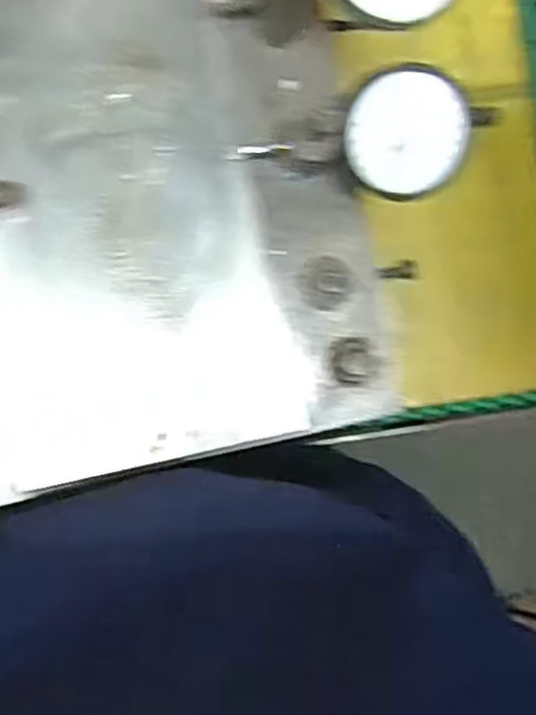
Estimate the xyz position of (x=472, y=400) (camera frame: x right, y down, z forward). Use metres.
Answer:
(0.138, 0.029, 0.499)

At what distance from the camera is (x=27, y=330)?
0.31 m

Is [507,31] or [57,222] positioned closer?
[57,222]

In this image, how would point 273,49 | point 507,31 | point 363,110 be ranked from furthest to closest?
point 507,31 → point 273,49 → point 363,110

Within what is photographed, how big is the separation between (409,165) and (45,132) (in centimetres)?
15.4

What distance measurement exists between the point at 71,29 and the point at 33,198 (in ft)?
0.25

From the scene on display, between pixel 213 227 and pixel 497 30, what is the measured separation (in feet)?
0.97

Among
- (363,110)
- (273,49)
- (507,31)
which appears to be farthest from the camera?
(507,31)

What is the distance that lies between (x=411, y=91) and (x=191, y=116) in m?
0.09

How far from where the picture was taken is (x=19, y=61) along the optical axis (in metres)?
0.30

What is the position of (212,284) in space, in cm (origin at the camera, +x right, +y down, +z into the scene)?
(-2.4, -3.2, 31.5)

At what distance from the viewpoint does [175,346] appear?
1.032 ft

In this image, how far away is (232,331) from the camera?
0.32 metres

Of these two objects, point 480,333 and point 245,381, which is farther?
point 480,333

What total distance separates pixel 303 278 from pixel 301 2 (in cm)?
12.7

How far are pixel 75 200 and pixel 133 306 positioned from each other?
5.1cm

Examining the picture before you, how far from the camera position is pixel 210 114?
0.31 meters

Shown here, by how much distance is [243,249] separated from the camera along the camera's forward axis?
1.041ft

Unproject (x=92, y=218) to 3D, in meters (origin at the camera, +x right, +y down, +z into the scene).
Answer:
(-0.074, -0.059, 0.304)

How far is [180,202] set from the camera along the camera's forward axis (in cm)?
31.1

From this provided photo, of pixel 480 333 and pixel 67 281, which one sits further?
pixel 480 333

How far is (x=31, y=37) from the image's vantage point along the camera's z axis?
0.30 m

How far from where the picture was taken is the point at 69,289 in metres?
0.31
